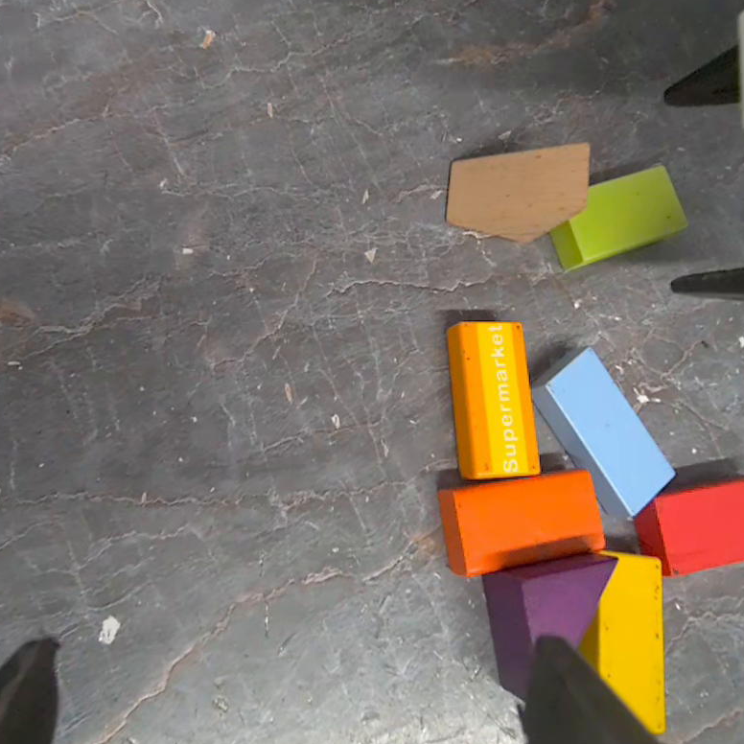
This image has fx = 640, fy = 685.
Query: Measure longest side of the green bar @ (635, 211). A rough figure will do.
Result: ~6 centimetres.
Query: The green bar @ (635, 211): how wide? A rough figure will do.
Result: ~3 centimetres.
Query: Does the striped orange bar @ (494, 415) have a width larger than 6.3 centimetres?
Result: No.
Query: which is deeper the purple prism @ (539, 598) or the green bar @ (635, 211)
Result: The green bar.
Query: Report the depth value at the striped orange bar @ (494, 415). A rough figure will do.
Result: ~25 centimetres.
